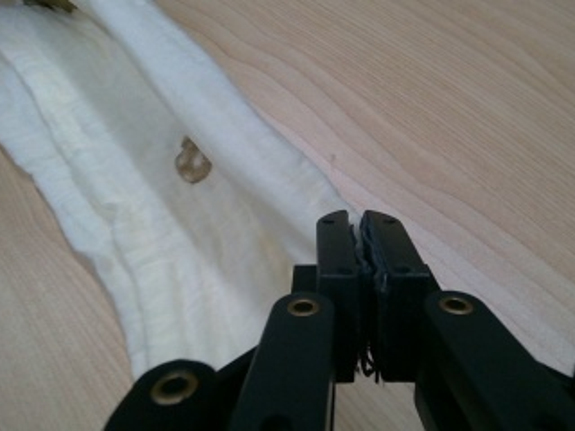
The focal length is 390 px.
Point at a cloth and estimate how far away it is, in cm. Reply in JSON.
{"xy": [94, 81], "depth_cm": 20.5}
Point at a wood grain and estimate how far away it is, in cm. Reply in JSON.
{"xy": [493, 117], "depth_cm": 19.7}
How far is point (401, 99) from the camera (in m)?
0.203
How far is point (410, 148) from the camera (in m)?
0.188
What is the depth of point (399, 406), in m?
0.132
